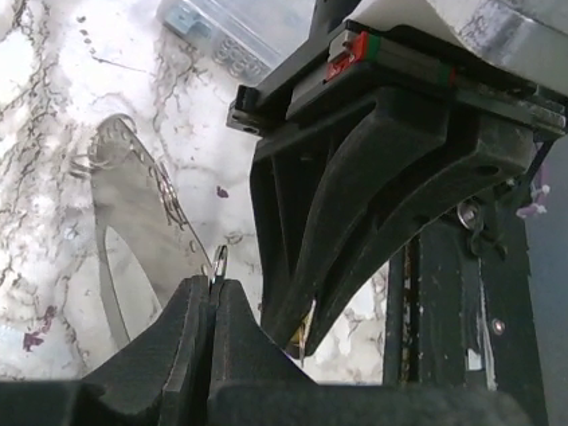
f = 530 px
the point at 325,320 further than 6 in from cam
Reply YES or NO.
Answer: YES
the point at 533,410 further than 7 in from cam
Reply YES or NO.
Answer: YES
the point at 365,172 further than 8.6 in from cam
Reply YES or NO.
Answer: NO
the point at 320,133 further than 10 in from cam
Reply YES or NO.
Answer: NO
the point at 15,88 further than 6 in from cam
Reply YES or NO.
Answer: YES
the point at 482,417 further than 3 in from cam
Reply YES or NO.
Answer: NO
